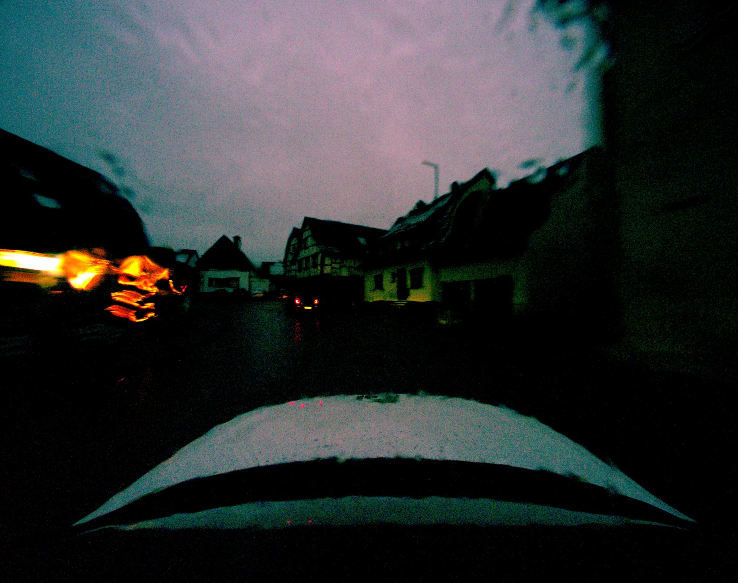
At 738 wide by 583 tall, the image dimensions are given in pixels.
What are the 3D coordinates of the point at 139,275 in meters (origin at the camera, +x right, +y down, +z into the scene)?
(-10.96, -0.66, 12.90)

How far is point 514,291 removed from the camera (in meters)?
11.8

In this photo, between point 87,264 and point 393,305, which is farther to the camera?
point 393,305

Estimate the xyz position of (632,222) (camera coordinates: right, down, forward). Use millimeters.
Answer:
(3702, -958, 3957)

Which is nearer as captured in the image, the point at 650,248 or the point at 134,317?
the point at 650,248

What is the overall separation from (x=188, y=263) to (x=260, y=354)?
10.2 meters

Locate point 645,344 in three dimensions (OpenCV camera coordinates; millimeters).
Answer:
(3753, 738, 3824)

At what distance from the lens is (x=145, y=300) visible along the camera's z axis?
35.0 feet

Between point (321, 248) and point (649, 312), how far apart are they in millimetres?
24256

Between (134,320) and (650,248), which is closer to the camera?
(650,248)

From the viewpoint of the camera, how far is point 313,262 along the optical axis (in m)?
27.7

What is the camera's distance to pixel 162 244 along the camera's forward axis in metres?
14.6

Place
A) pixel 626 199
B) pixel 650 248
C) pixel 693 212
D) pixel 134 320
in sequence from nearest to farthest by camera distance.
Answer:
pixel 693 212 < pixel 650 248 < pixel 626 199 < pixel 134 320

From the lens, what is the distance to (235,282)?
43.2 m

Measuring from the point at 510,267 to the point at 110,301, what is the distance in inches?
551

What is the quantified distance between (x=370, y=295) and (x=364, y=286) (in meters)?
1.66

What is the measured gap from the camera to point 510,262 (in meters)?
12.0

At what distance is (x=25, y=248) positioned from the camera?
5753mm

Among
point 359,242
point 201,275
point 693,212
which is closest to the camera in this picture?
point 693,212

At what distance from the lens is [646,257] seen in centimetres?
379

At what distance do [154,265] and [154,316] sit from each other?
5.18m

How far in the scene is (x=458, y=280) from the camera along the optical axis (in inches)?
594

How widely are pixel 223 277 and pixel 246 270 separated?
3.57 m
